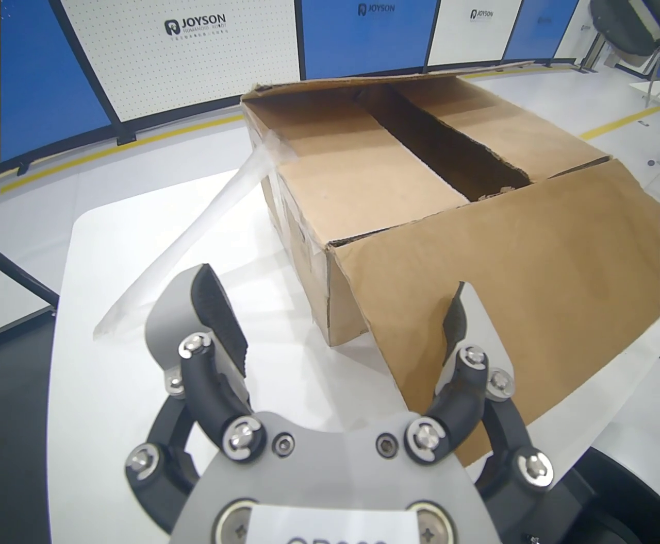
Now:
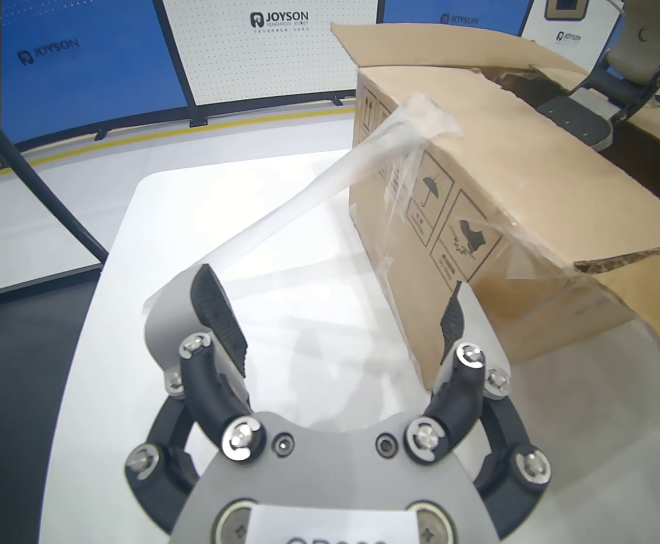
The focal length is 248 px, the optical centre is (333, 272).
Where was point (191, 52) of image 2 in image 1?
[106, 68]
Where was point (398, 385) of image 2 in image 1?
[312, 349]
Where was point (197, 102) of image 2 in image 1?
[121, 118]
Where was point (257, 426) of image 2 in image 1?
on the gripper
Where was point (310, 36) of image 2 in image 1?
[230, 38]
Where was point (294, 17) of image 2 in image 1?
[210, 21]
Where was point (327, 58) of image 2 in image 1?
[251, 59]
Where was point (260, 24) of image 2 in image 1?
[176, 32]
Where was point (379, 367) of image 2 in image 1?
[297, 338]
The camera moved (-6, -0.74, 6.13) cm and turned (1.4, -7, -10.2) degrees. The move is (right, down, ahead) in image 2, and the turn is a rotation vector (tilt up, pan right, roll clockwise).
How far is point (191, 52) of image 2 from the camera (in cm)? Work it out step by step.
Match in image 1: (106, 68)
Lens distortion: too large to triangulate
Depth by eye ~ 159.0 cm
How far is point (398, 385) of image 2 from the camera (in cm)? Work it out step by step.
Match in image 1: (312, 349)
Lens distortion: small
Corrected for the turn = (312, 349) rotated by (-1.4, 7, 10.2) degrees = (328, 353)
Disparity in x = 328 - 398 = -70 px
Pixels from centre = 328 - 333 = -5 px
Depth = (focal length * move right - pixels from centre * move ahead) / disparity = (248 * (-6) - (-5) * 6.13) / (-70) = (-1488 - (-30.65)) / (-70) = -1457.35 / (-70) = 20.8 cm
